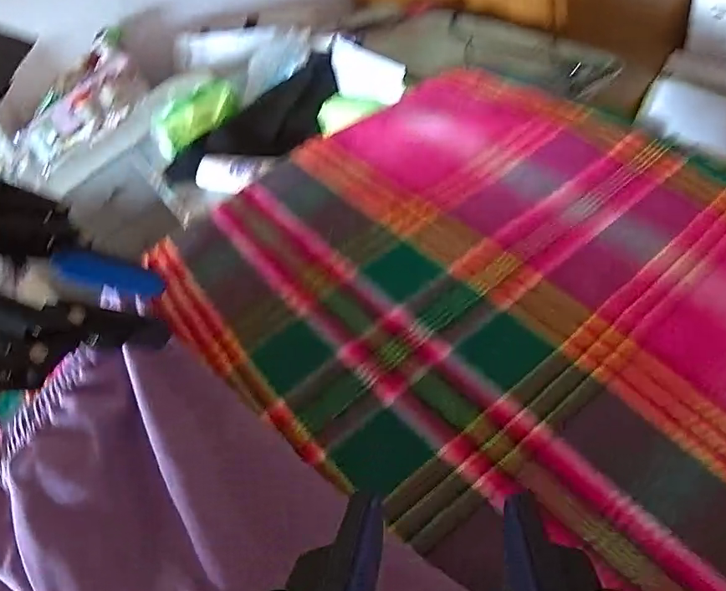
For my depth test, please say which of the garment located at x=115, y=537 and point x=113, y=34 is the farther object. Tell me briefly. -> Point x=113, y=34 is deeper.
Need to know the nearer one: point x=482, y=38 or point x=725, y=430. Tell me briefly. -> Going with point x=725, y=430.
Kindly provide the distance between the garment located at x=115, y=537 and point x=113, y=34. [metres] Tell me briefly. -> About 1.277 m apart.
